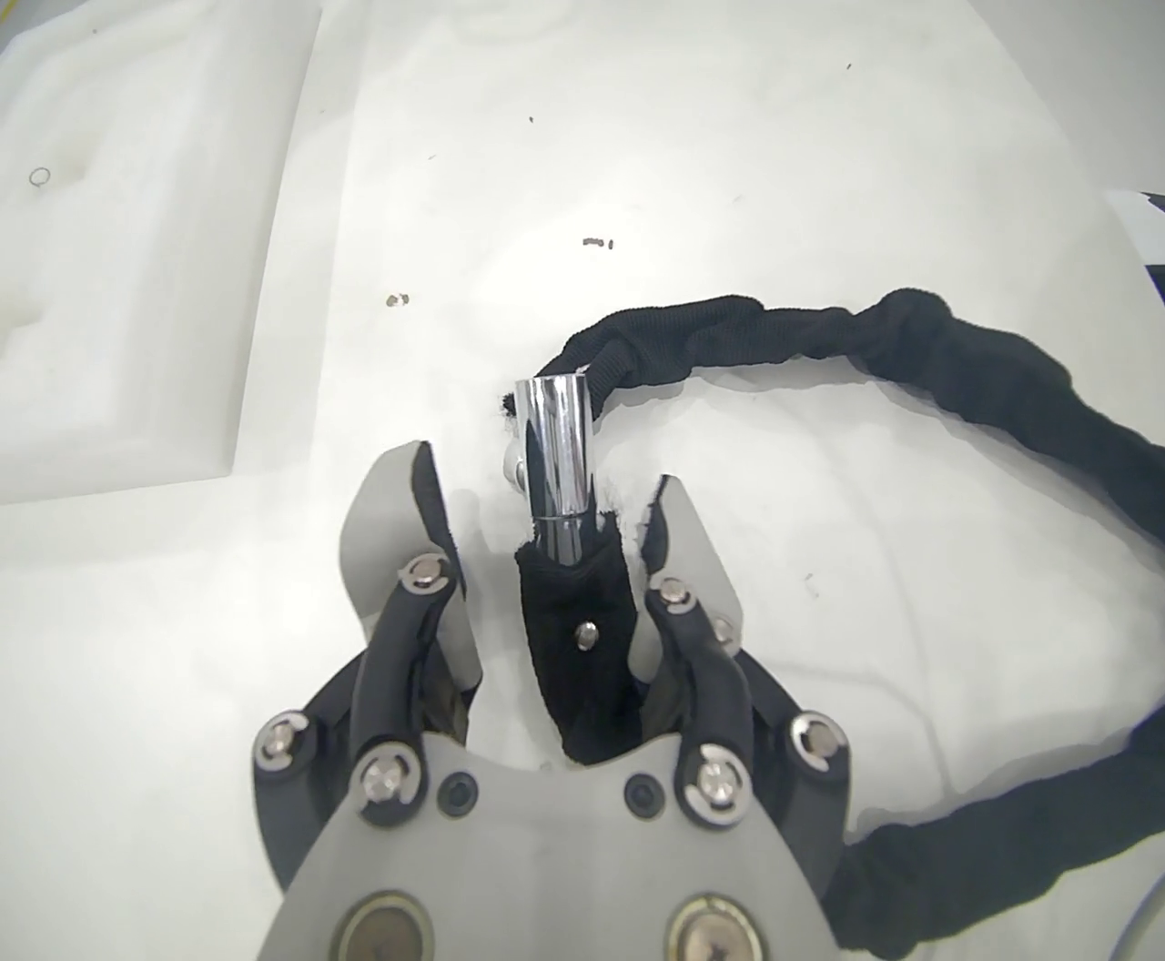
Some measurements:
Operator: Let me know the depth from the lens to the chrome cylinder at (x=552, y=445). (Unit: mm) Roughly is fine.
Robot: 112 mm.
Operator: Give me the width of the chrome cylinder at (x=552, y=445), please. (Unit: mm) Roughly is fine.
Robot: Around 16 mm across.
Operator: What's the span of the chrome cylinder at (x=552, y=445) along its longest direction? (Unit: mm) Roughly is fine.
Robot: I make the chrome cylinder at (x=552, y=445) about 48 mm.
